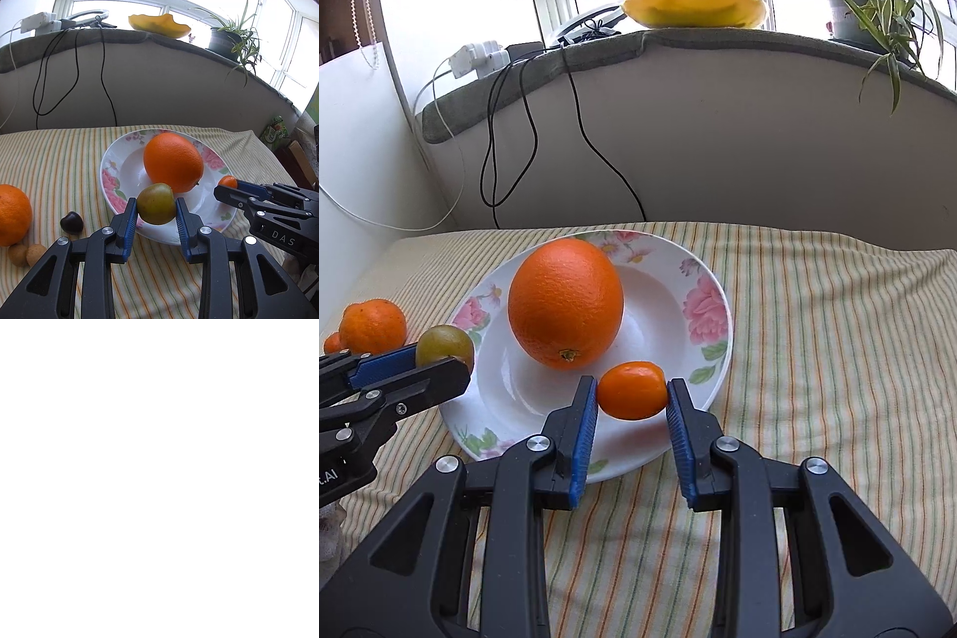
Query: What's the range from the camera to the floral white plate at (676,290) in cm? Number only.
Result: 18.7
Query: What's the range from the camera to the big orange at (565,302) in cm? Number only.
Result: 13.9
Query: What's the range from the camera to the green-yellow plum at (445,345) in cm? Number only.
Result: 12.3
Query: What's the range from the camera to the small kumquat at (633,391) in cm? Number only.
Result: 11.1
Query: What's the range from the camera to pixel (715,335) in cm? Number only.
Result: 15.2
Query: What's the range from the camera to pixel (860,481) in cm? Number only.
Result: 10.8
Query: As seen in the photo, which lies farther from the camera: pixel (715,272) or pixel (527,195)?
Result: pixel (527,195)
